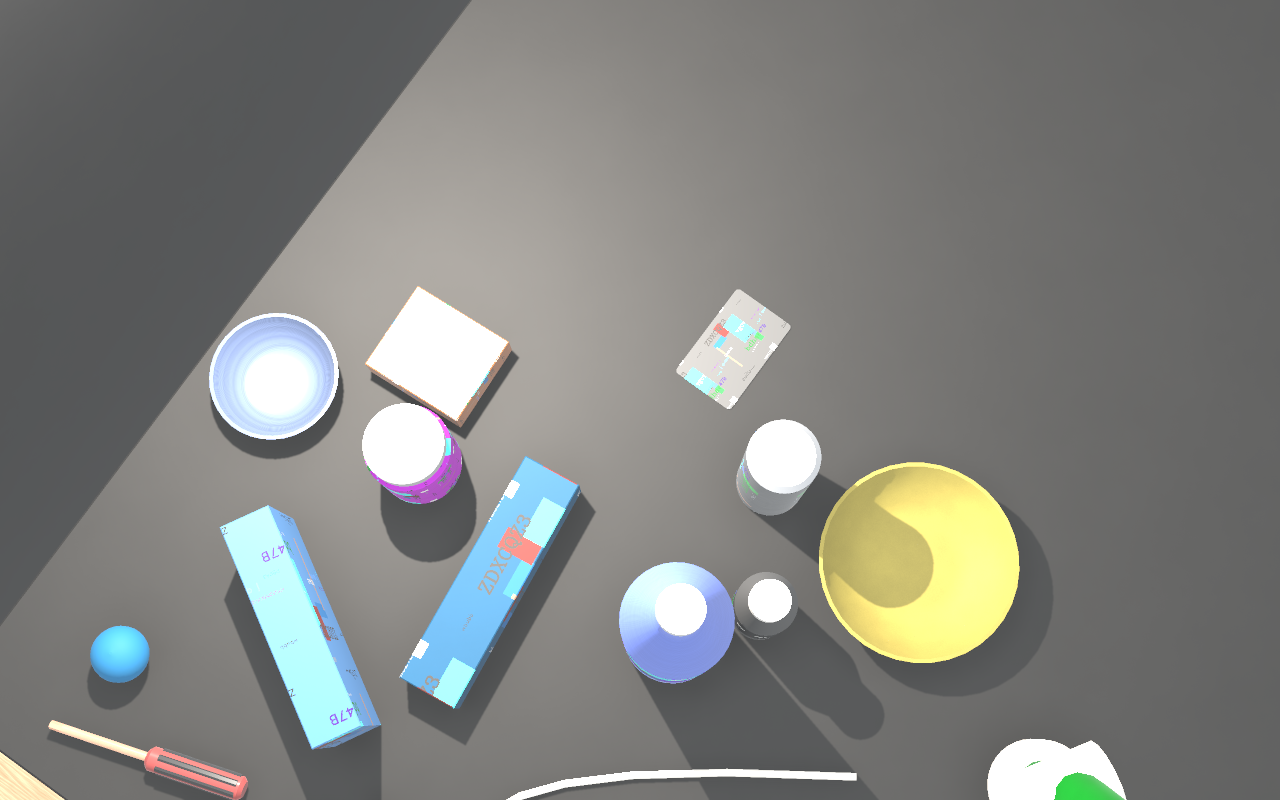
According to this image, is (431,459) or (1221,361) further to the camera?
(1221,361)

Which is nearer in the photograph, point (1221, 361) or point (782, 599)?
point (782, 599)

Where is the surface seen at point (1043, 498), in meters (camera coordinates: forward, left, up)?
(1.219, -0.317, -0.077)

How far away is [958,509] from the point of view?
1.203 meters

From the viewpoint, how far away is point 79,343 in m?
1.381

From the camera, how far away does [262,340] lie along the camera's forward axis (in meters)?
1.234

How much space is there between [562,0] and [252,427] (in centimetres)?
43.8

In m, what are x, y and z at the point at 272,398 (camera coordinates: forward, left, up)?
(1.232, 0.292, 0.001)

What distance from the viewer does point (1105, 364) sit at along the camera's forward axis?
1239mm

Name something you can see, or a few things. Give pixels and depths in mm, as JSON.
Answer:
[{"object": "bowl", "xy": [919, 562], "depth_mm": 1205}]

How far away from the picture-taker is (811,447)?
42.96 inches

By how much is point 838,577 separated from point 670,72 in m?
0.439

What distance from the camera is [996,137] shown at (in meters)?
1.277

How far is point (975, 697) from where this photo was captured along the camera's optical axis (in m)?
1.189

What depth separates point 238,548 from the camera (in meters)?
1.128

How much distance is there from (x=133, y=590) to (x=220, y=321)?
0.491 m

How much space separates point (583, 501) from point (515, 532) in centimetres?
6.9

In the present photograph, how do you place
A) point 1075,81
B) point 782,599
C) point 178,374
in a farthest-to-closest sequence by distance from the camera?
point 178,374
point 1075,81
point 782,599
